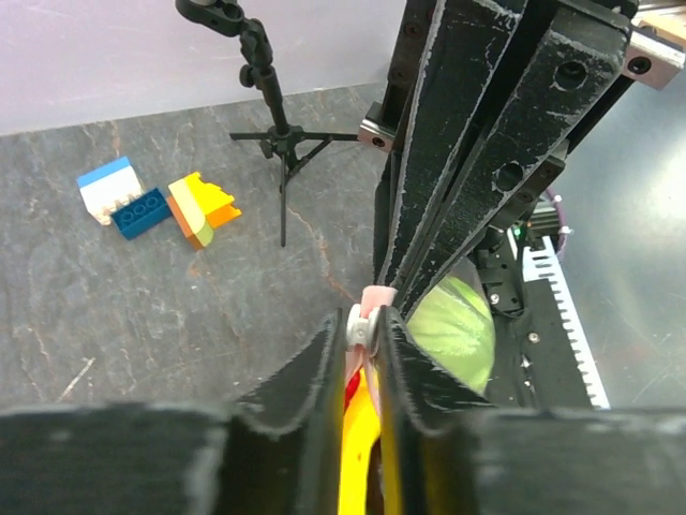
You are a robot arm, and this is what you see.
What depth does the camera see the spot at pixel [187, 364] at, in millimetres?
484 mm.

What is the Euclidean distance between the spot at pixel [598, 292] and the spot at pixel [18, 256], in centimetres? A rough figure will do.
66 cm.

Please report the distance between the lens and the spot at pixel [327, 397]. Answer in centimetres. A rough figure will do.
8 cm.

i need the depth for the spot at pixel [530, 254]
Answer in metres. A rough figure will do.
0.51 m.

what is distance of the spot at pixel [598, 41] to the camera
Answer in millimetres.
112 mm.

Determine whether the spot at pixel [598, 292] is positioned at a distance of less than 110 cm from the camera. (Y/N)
Y.

